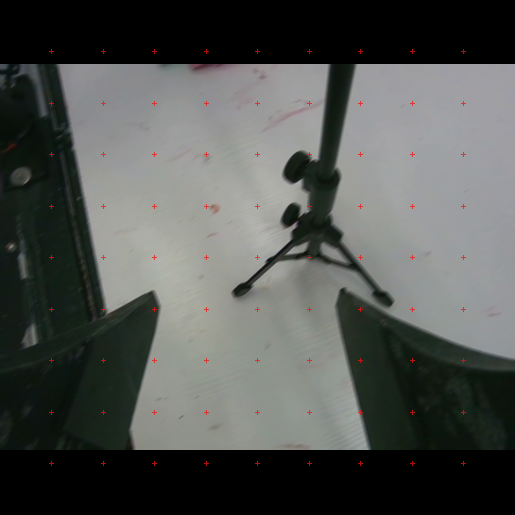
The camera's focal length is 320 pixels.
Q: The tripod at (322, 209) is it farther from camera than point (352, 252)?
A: Nope.
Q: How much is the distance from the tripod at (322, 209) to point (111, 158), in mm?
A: From the tripod at (322, 209) to point (111, 158) it is 333mm.
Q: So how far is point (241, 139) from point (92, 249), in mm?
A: A string stretched from point (241, 139) to point (92, 249) would measure 235mm.
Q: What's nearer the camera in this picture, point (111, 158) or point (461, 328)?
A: Between point (461, 328) and point (111, 158), the nearer to the camera turns out to be point (461, 328).
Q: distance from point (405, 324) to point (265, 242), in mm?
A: The actual distance between point (405, 324) and point (265, 242) is close to 268mm.
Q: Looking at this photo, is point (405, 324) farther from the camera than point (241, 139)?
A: Nope.
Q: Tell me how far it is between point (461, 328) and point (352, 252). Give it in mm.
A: The segment joining point (461, 328) and point (352, 252) has a length of 131mm.
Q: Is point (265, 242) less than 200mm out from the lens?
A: Nope.
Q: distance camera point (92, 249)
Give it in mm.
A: From where the picture was taken, point (92, 249) is about 389mm away.
